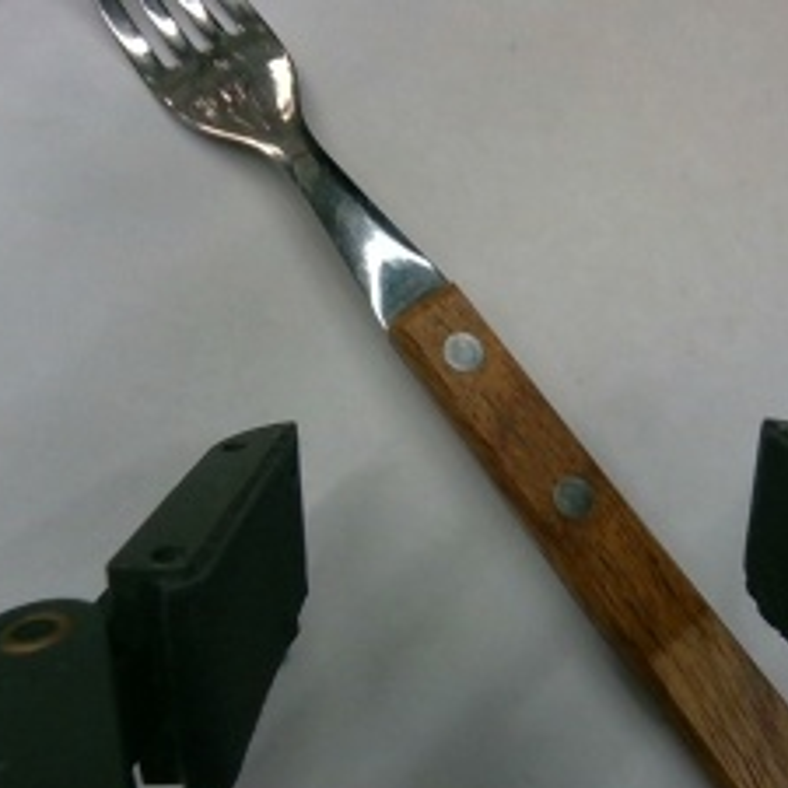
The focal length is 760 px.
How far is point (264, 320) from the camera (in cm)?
12.5
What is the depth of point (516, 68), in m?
0.141
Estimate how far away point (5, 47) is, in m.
0.133
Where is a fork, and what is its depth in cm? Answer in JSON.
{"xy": [222, 78], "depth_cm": 13.0}
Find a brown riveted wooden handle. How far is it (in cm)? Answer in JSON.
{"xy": [758, 751], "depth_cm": 10.5}
